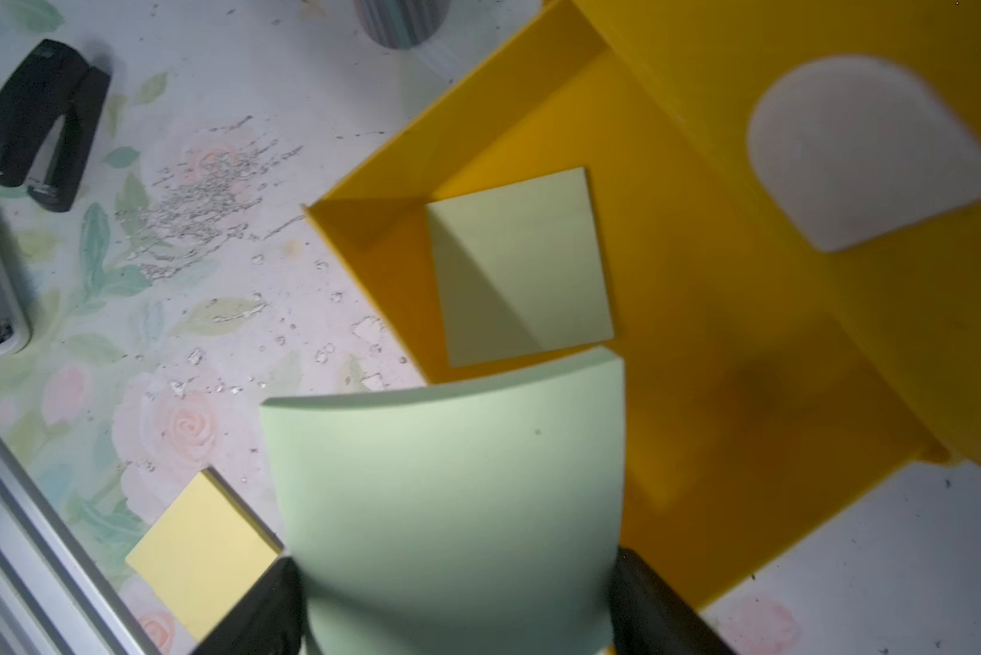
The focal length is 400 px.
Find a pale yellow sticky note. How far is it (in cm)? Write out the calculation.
Location: (207, 550)
Edges: (160, 599), (246, 507)
Size in pixels = √((246 - 160)² + (599 - 507)²) = 126 px
Real size ≈ 8.4 cm
Depth = focal length · real size / size in pixels = 400 · 8.4 / 126 = 26.7 cm
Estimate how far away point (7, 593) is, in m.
0.288
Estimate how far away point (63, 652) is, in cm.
28.3
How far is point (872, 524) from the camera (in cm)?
25.5
